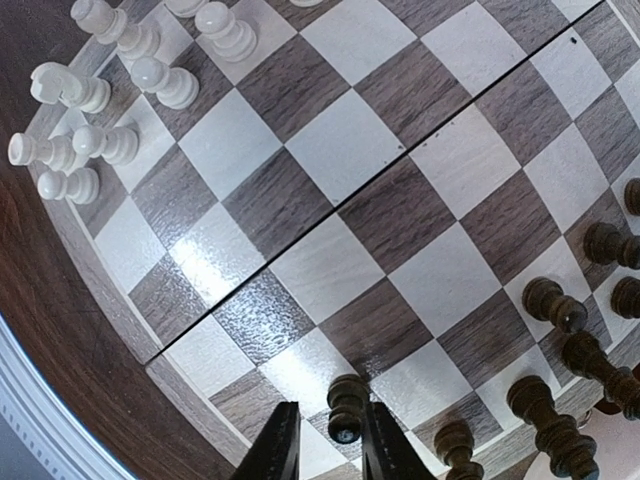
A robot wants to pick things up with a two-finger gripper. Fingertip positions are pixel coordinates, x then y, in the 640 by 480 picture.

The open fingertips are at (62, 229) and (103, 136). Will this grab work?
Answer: No

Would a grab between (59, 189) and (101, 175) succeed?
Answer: Yes

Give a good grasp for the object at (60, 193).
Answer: [[69, 150], [92, 221]]

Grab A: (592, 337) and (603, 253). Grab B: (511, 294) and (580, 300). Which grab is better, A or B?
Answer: B

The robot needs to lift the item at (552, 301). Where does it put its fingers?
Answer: [[508, 298], [581, 299]]

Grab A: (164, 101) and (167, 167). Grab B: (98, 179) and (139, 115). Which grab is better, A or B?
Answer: B

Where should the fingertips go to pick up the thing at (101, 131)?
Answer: [[116, 102], [118, 190]]

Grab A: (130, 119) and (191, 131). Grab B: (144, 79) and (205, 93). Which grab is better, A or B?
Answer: B

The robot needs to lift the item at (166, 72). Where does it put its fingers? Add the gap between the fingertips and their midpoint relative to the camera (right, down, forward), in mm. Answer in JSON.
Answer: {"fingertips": [[151, 116], [199, 57]], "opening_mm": 29, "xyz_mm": [-55, -55, 108]}

